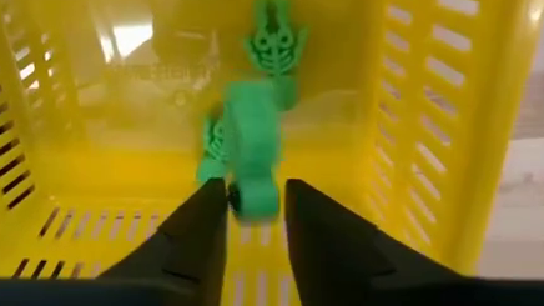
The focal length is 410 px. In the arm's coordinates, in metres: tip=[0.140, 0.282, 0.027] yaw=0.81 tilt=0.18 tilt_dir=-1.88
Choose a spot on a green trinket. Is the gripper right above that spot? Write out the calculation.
Green trinket: at (251, 139)
Spot straight below the gripper: (260, 199)
Gap right in the picture: about -0.002 m
Gap up in the picture: about 0.021 m
Picture right, in the arm's axes = (cos(yaw), sin(yaw)) = (cos(0.81), sin(0.81)) = (0.689, 0.724)
Picture up, in the arm's axes = (-sin(yaw), cos(yaw)) = (-0.724, 0.689)
Move = gap right * picture right + gap up * picture up = -0.002 * (0.689, 0.724) + 0.021 * (-0.724, 0.689) = (-0.017, 0.013) m
Goal = tip + move = (0.140, 0.282) + (-0.017, 0.013) = (0.123, 0.295) m
Distance to move = sqrt((-0.017)^2 + 0.013^2) = 0.021 m
Lined up (within 0.02 m)? 0.021 >= 0.02, so no
